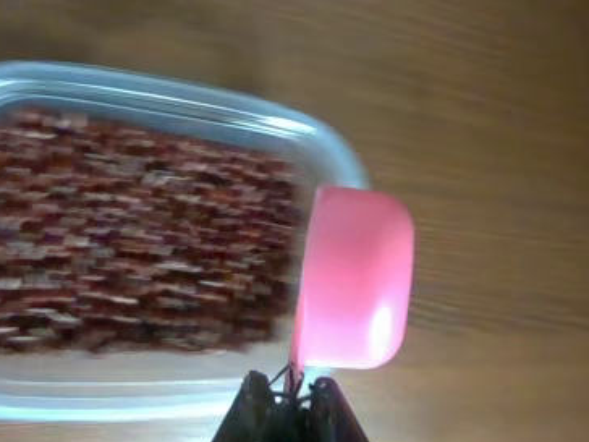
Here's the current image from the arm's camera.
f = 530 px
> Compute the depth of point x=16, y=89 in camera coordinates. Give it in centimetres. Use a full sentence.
Point x=16, y=89 is at a depth of 16 centimetres.
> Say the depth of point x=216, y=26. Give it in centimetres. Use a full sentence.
The camera is separated from point x=216, y=26 by 26 centimetres.
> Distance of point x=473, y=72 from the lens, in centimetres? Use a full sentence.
The photo places point x=473, y=72 at a depth of 33 centimetres.
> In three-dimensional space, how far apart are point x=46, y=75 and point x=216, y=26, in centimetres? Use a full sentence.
The real-world distance between point x=46, y=75 and point x=216, y=26 is approximately 12 centimetres.
